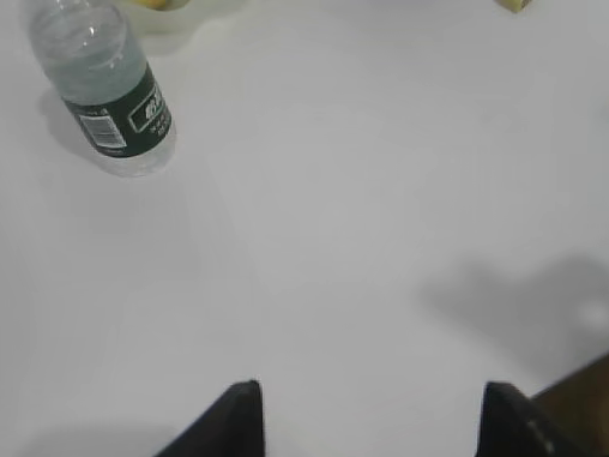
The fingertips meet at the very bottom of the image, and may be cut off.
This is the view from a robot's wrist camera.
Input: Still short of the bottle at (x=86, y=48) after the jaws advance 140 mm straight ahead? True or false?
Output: True.
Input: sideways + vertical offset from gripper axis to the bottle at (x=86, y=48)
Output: Left 160 mm and up 70 mm.
